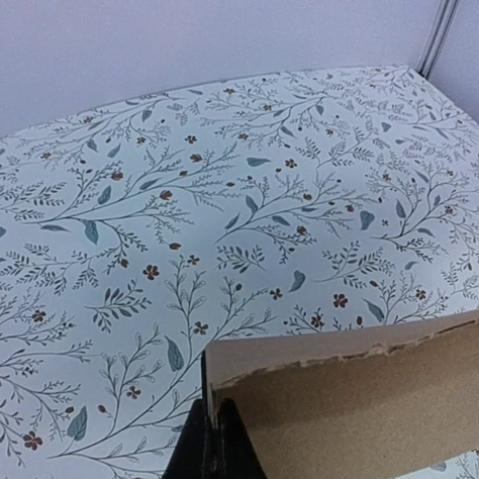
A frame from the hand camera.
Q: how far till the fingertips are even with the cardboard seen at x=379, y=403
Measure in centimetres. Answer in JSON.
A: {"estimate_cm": 1.1}
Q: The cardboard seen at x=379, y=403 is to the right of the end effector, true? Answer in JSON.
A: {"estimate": true}
